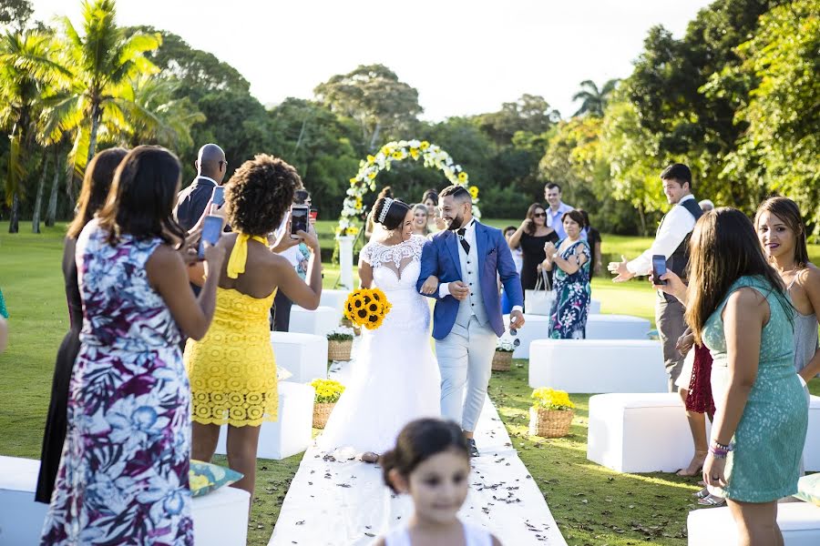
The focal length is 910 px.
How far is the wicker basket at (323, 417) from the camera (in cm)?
834.4
